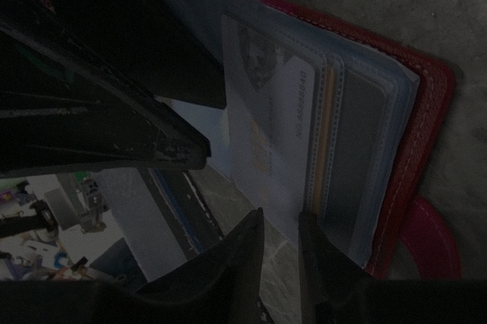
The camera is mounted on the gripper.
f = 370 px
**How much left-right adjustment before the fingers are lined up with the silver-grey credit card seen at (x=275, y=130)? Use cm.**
left 0.1

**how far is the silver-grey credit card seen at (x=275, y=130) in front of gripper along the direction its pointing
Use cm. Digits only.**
1.8

